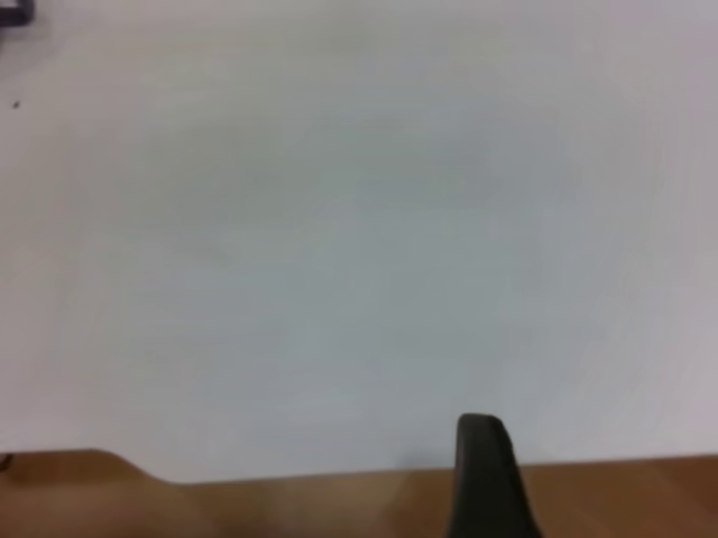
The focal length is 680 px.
Operator: From the camera's point of view, is pixel (239, 263) more than 19 cm away?
Robot: yes
Operator: Let me know the depth of pixel (592, 220).
Robot: 46.9 cm
Operator: Determine whether pixel (532, 43) is positioned farther from the camera than pixel (320, 437).
Robot: yes
Operator: From the camera, how far is pixel (242, 114)?
Robot: 48.5 cm
Operator: I want to know how far pixel (680, 211) is from pixel (239, 263).
Robot: 30.3 cm
Operator: what depth is pixel (716, 224) at
Robot: 46.9 cm
Operator: distance from camera to pixel (680, 211)?
Robot: 47.1 cm
